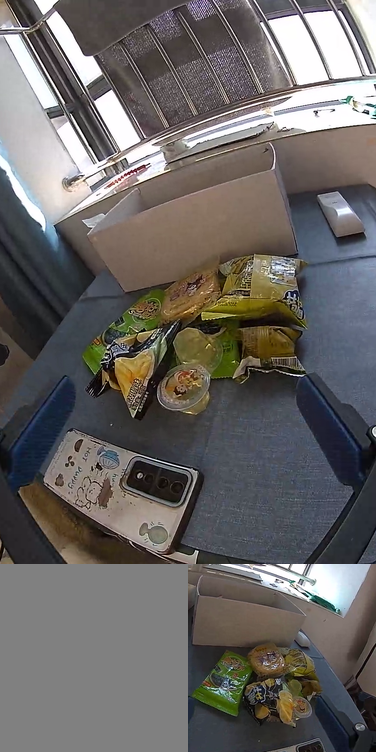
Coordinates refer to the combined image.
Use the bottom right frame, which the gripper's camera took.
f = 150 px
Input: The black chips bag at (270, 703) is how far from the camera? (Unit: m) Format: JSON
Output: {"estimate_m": 0.208}
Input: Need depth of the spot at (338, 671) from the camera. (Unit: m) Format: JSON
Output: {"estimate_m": 1.197}
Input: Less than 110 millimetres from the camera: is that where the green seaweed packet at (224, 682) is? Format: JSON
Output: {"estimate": false}
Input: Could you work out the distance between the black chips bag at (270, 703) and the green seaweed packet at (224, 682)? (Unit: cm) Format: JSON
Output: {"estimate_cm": 9.1}
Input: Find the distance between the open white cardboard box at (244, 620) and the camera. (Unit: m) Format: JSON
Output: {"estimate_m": 0.307}
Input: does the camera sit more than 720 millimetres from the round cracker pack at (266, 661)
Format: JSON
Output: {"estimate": false}
